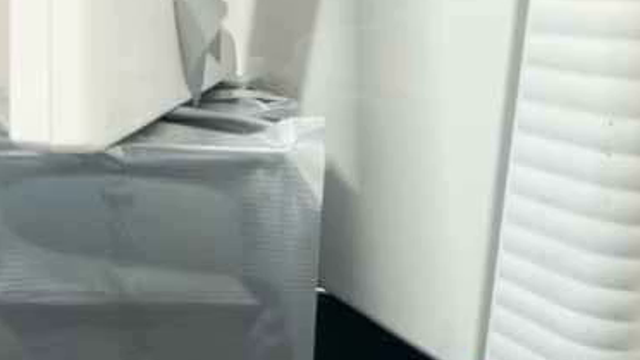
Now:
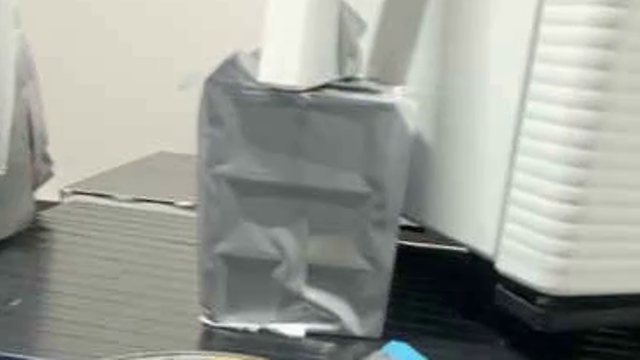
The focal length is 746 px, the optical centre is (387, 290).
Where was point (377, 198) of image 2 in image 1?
[271, 314]
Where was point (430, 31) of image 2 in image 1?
[335, 8]
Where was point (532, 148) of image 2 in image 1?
[534, 217]
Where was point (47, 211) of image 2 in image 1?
out of view
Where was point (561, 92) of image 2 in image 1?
[585, 122]
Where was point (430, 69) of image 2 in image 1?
[341, 69]
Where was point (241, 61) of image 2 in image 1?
out of view
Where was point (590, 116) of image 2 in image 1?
out of view
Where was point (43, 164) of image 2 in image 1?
out of view
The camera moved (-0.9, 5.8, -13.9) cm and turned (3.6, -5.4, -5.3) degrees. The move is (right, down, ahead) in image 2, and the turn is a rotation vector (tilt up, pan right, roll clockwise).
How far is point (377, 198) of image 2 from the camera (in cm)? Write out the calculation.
Same point in image 1: (271, 314)
Lens distortion: small
With the camera's turn undone = (271, 314) rotated by (-3.6, 5.4, 5.3) degrees = (338, 353)
Shift in y = 353 - 198 = 155 px
Pixels from centre = 353 - 290 = 63 px
Depth = (focal length * move down - pixels from centre * move ahead) / shift = (746 * 5.8 - 63 * (-13.9)) / 155 = (4326.8 - (-875.7)) / 155 = 5202.5 / 155 = 33.6 cm
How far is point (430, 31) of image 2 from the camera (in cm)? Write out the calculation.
Same point in image 1: (335, 8)
Lens distortion: small
With the camera's turn undone = (335, 8) rotated by (-3.6, 5.4, 5.3) degrees = (429, 60)
Shift in y = 60 - 31 = 29 px
Pixels from centre = 60 - 290 = -230 px
Depth = (focal length * move down - pixels from centre * move ahead) / shift = (746 * 5.8 - (-230) * (-13.9)) / 29 = (4326.8 - 3197) / 29 = 1129.8 / 29 = 39.0 cm
